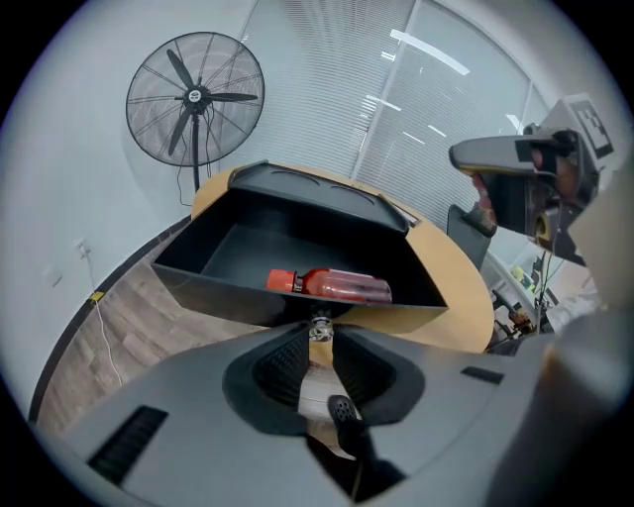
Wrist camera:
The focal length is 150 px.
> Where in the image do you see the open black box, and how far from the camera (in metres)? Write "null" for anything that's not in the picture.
229,298, 0.096 metres
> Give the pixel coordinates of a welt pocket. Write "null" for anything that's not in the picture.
null
